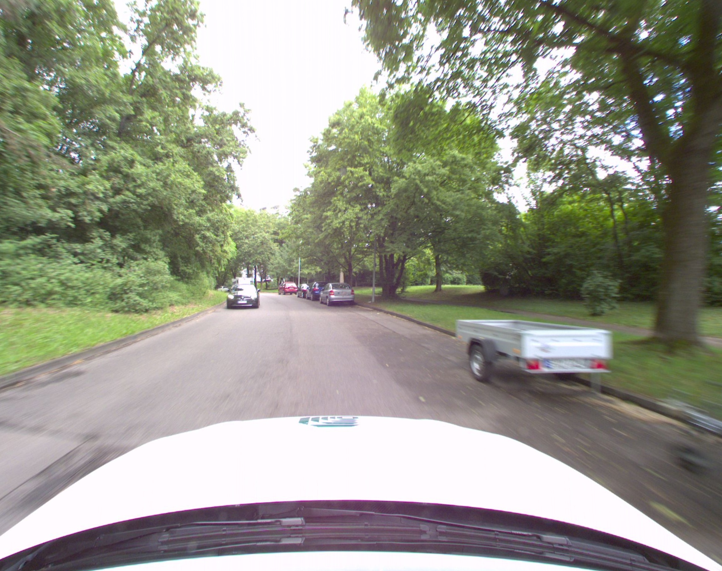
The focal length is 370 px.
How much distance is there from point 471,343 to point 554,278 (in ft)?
73.6

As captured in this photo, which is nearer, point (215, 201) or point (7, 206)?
point (7, 206)

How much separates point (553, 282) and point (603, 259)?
167 inches

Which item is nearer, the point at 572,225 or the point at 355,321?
the point at 355,321

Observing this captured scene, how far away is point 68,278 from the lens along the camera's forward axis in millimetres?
9861

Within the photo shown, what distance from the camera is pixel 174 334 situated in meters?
10.1

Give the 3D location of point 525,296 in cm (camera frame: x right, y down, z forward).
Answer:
(1042, 67, 2495)

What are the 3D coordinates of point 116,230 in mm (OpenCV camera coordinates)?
(-11425, -2517, 15872)

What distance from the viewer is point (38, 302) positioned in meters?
8.77

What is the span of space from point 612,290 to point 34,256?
20616 mm

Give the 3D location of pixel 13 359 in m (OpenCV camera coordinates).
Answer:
(-5.80, 1.22, 5.54)

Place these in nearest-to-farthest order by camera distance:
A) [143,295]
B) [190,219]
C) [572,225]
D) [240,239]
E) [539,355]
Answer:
[539,355], [143,295], [190,219], [572,225], [240,239]

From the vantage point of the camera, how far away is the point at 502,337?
213 inches

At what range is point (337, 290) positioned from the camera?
22289mm

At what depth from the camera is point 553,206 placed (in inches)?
960

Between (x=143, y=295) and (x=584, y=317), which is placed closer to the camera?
(x=143, y=295)

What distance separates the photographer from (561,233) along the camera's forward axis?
76.7ft

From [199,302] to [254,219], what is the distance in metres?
49.4

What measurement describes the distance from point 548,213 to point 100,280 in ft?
77.2

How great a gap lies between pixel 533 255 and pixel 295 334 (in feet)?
60.3

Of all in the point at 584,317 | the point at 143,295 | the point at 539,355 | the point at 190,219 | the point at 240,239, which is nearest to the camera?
the point at 539,355

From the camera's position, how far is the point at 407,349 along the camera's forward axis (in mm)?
8142

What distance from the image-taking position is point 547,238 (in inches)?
1000
